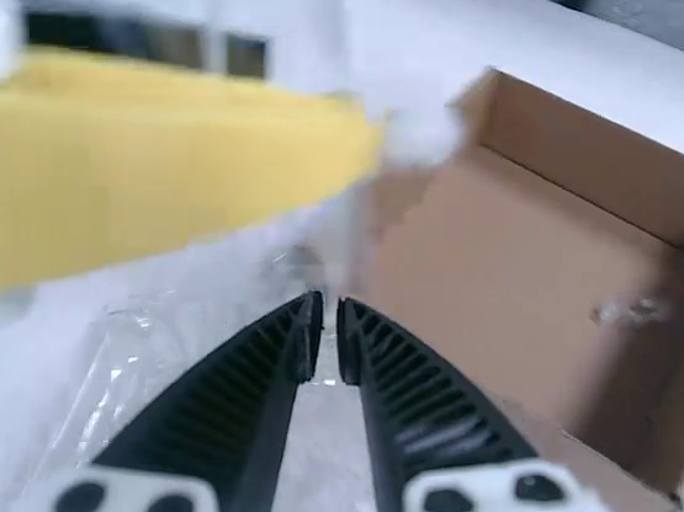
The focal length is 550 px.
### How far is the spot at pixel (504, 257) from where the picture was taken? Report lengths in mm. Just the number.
284

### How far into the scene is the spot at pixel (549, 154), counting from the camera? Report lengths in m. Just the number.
0.31

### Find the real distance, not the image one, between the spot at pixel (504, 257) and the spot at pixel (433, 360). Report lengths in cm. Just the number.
19

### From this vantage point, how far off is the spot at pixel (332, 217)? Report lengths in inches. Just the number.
12

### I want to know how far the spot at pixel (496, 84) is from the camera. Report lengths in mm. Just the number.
298

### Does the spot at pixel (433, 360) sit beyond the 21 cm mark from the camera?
No.

